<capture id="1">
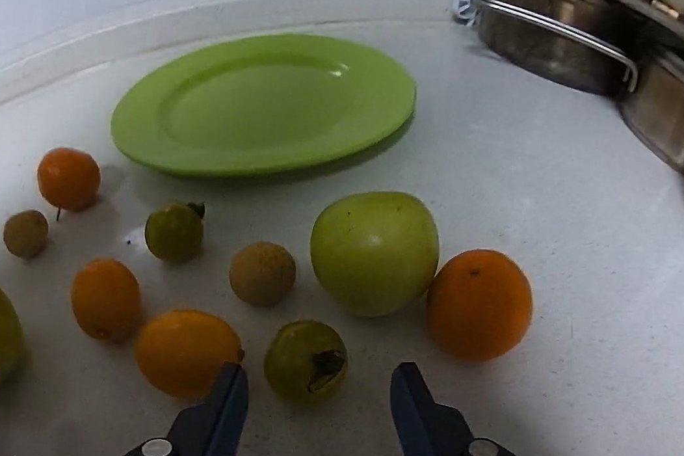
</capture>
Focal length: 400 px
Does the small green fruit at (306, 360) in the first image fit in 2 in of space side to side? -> yes
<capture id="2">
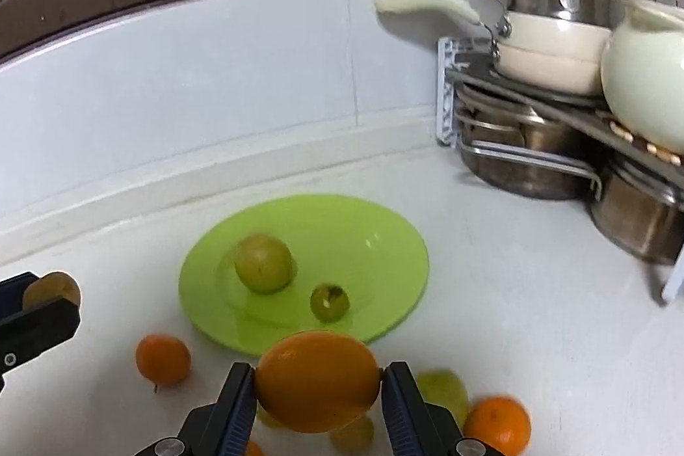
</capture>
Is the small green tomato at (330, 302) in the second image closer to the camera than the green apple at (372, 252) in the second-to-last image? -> no
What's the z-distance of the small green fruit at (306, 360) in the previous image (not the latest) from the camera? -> 5 in
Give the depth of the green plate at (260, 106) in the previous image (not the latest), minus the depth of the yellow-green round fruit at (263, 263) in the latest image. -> -2 in
